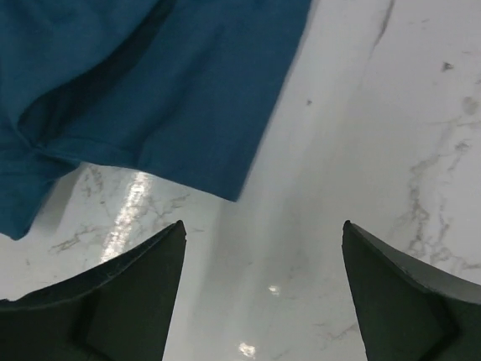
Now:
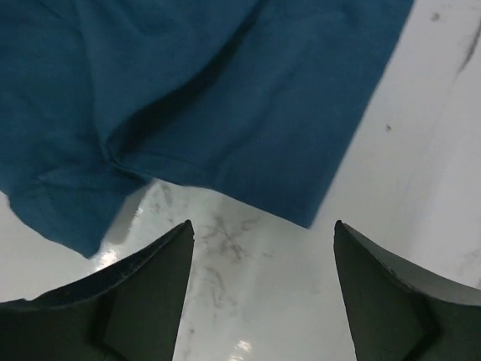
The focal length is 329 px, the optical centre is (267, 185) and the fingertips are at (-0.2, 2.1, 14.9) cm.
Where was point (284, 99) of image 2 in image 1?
[201, 80]
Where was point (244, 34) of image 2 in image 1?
[161, 22]
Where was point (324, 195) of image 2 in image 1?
[249, 169]
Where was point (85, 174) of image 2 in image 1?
[9, 160]
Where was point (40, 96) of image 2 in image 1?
out of view
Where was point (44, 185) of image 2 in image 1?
out of view
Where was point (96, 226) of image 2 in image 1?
[20, 208]
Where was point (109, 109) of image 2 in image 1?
[15, 94]
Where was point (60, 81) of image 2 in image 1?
out of view
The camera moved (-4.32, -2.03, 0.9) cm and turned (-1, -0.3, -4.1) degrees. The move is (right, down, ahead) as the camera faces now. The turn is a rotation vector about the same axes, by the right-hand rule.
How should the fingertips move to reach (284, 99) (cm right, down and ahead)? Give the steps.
Match in image 1: (201, 80)
Lens distortion: small
With the camera's turn undone = (201, 80) rotated by (1, 0.3, 4.1) degrees = (210, 69)
Parallax in x = 210 - 284 = -74 px
Pixels from centre = 210 - 267 = -57 px
Depth = (focal length · move right - pixels from centre · move ahead) / parallax = (329 · (-4.32) - (-57) · 0.9) / (-74) = (-1421.28 - (-51.3)) / (-74) = -1369.98 / (-74) = 18.5 cm
Right of the camera = (x - centre x) · depth / focal length = (284 - 267) · 18.5 / 329 = 1.0 cm
Down from the camera = (y - centre y) · depth / focal length = (99 - 185) · 18.5 / 329 = -4.8 cm
From the fingertips = (right, down, depth) - fingertips = (1.0, -4.8, 18.5) - (-0.2, 2.1, 14.9) = (1.2, -6.9, 3.6) cm
Between the fingers? no
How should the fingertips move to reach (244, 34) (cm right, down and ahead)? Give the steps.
Match in image 1: (161, 22)
Lens distortion: small
With the camera's turn undone = (161, 22) rotated by (1, 0.3, 4.1) degrees = (174, 8)
Parallax in x = 174 - 244 = -70 px
Pixels from centre = 174 - 267 = -93 px
Depth = (focal length · move right - pixels from centre · move ahead) / parallax = (329 · (-4.32) - (-93) · 0.9) / (-70) = (-1421.28 - (-83.7)) / (-70) = -1337.58 / (-70) = 19.1 cm
Right of the camera = (x - centre x) · depth / focal length = (244 - 267) · 19.1 / 329 = -1.3 cm
Down from the camera = (y - centre y) · depth / focal length = (34 - 185) · 19.1 / 329 = -8.8 cm
From the fingertips = (right, down, depth) - fingertips = (-1.3, -8.8, 19.1) - (-0.2, 2.1, 14.9) = (-1.1, -10.9, 4.2) cm
Between the fingers? no
